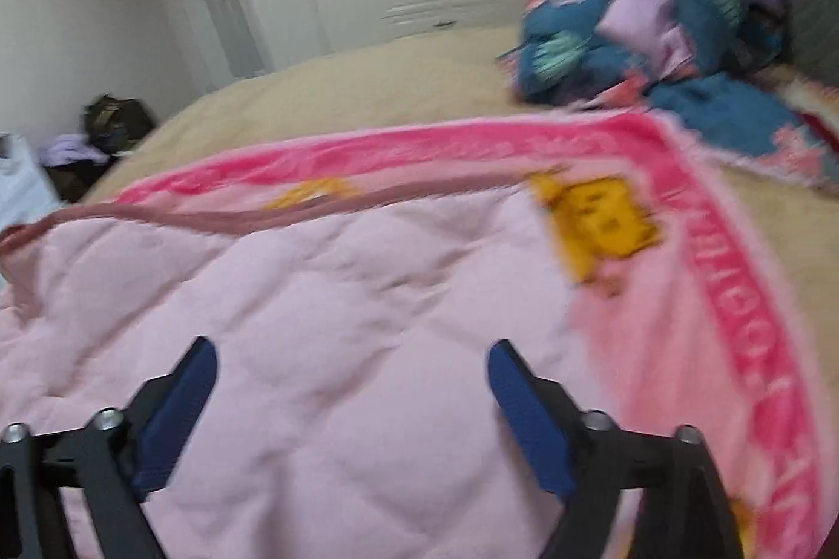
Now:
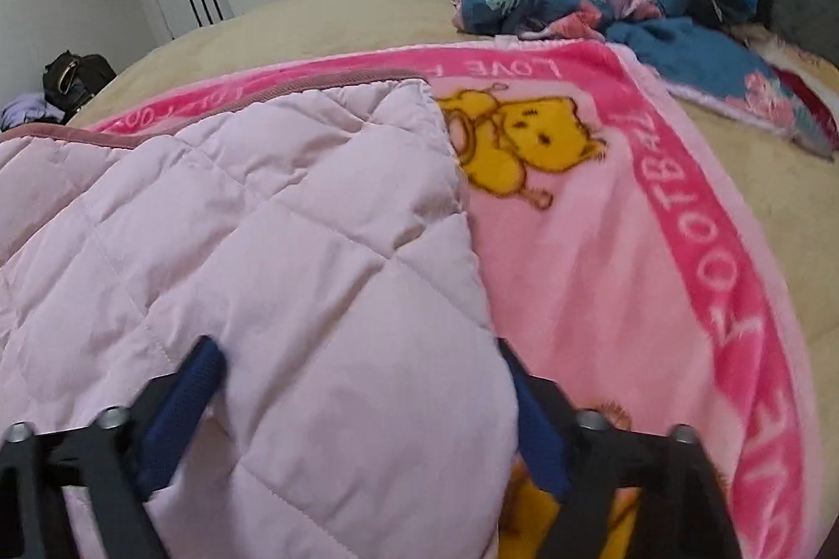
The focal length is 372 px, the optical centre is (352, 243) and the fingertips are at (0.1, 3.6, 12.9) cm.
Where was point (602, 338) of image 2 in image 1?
[663, 410]
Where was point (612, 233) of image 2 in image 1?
[672, 315]
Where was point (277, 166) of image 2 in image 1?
[416, 282]
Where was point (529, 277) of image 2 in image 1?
[606, 363]
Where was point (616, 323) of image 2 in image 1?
[674, 396]
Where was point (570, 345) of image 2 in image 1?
[640, 419]
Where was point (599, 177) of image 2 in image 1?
[660, 261]
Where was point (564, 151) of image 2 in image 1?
[629, 236]
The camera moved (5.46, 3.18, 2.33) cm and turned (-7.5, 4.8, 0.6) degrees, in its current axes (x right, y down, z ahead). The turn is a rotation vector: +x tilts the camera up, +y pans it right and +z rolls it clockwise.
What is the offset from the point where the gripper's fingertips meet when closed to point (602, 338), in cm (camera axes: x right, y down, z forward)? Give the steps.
In image 1: (663, 410)
Lens distortion: too large to triangulate
Estimated depth ≈ 16.7 cm
Right of the camera ≈ 13.8 cm
Down from the camera ≈ 5.3 cm
Offset = (right, down, depth) - fingertips = (13.8, 5.3, 16.7) - (0.1, 3.6, 12.9) = (13.7, 1.7, 3.8) cm
Would closing now pinch that exact spot? no
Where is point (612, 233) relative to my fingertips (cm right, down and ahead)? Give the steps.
In image 1: (672, 315)
Lens distortion: too large to triangulate
Estimated depth ≈ 21.0 cm
Right of the camera ≈ 17.8 cm
Down from the camera ≈ -0.7 cm
Offset = (right, down, depth) - fingertips = (17.8, -0.7, 21.0) - (0.1, 3.6, 12.9) = (17.7, -4.3, 8.1) cm
Would closing now pinch that exact spot? no
